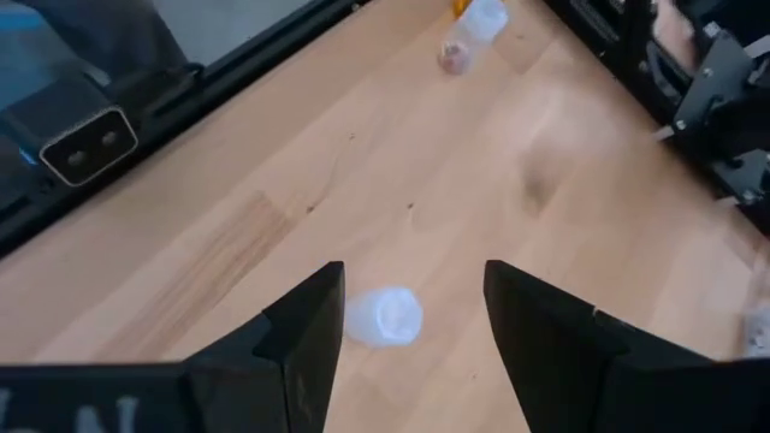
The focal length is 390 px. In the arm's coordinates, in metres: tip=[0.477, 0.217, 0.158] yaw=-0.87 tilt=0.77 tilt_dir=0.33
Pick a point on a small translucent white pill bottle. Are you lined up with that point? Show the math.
Small translucent white pill bottle: pixel (385, 315)
Going straight down, the gripper lands at: (318, 322)
Gap right in the image ≈ 0.026 m
Gap up in the image ≈ 0.000 m
Image right, in the arm's axes = (cos(yaw), sin(yaw)) = (cos(-0.87), sin(-0.87)) = (0.645, -0.764)
Image up, in the arm's axes = (-sin(yaw), cos(yaw)) = (0.764, 0.645)
Move = gap right × image right + gap up × image up = 0.026 × (0.645, -0.764) + 0.000 × (0.764, 0.645) = (0.017, -0.020) m
Goal = tip + move = (0.477, 0.217) + (0.017, -0.020) = (0.494, 0.197) m
Length of the move = √(0.017² + (-0.020)²) = 0.026 m
Lined up (within 0.02 m)? 0.026 ≥ 0.02, so no
